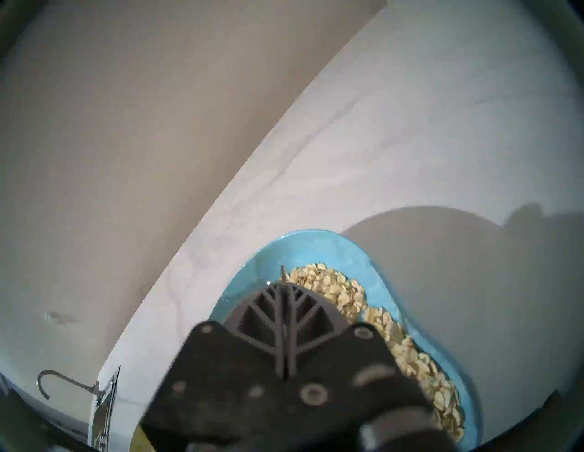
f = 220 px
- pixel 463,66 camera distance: 19.8 cm
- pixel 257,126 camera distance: 79.8 cm
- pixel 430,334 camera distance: 11.4 cm
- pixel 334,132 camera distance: 34.8 cm
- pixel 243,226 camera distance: 42.6 cm
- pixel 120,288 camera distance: 96.4 cm
